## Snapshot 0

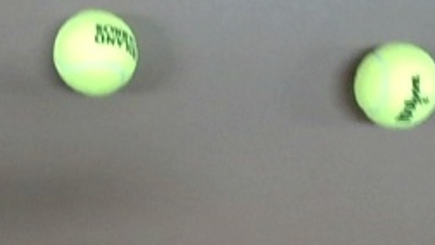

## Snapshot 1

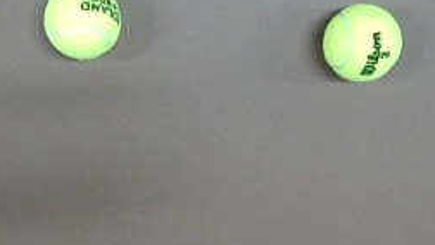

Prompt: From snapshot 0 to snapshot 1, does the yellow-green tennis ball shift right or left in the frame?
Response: Right

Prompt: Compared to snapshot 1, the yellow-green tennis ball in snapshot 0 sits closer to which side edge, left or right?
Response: Left

